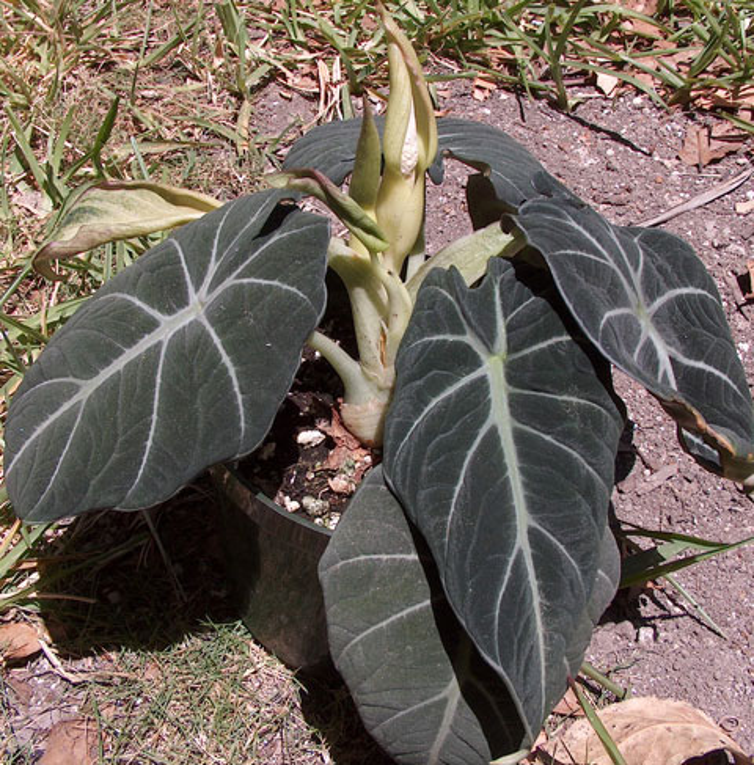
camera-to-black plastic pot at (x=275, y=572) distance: 21.6 in.
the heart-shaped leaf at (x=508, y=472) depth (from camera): 18.2 in.
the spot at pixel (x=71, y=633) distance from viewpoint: 23.7 in.
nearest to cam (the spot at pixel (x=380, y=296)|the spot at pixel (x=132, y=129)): The spot at pixel (x=380, y=296).
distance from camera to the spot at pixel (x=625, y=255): 19.6 in.
